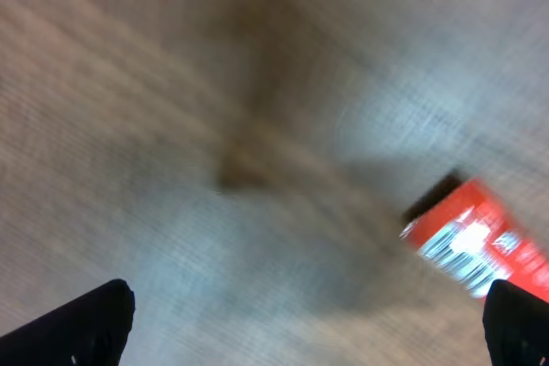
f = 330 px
<question>Should someone behind the camera, looking the same way, grab the white barcode at [473, 268] with their right or left hand to avoid reaching across their body?
A. left B. right</question>
<answer>B. right</answer>
<question>Which sideways direction, left or right, would not bring the gripper nearer to the white barcode at [473, 268] as the camera sees it?
A. left B. right</question>
<answer>A. left</answer>
<question>Where, right or left, would the red packet at [464, 233] be in a left-right mirrored copy of the picture?
A. right B. left</question>
<answer>B. left</answer>
<question>To extend this photo's scene beyond the gripper, continuing away from the red packet at [464, 233], should I add canvas on the right or left edge?
A. right B. left</question>
<answer>B. left</answer>
